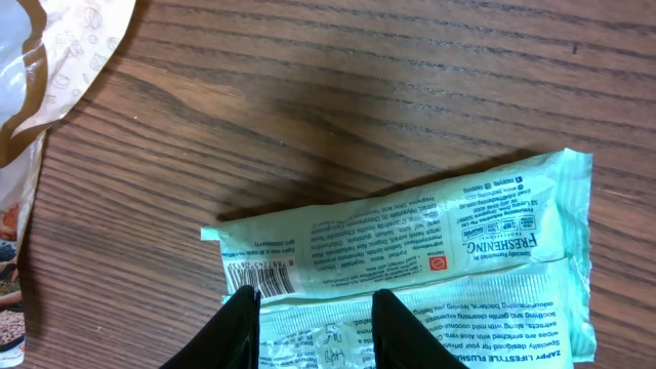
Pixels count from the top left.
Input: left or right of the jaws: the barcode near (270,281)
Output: left
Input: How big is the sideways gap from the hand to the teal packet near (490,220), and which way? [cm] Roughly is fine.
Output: right 5
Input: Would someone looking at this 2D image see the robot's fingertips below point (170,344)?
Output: no
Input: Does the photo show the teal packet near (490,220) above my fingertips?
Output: yes
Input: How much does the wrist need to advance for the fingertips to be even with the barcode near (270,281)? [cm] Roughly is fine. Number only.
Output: 2
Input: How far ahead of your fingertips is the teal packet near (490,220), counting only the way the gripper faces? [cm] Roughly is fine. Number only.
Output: 2
